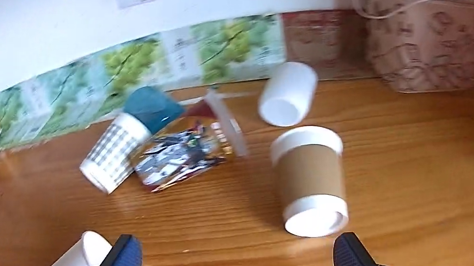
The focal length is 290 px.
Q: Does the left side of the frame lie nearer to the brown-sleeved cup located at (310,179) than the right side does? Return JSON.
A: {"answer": "no"}
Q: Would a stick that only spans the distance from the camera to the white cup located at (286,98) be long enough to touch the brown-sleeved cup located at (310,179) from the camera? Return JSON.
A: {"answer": "yes"}
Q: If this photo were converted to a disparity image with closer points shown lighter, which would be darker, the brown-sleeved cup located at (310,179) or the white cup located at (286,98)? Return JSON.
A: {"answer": "the white cup"}
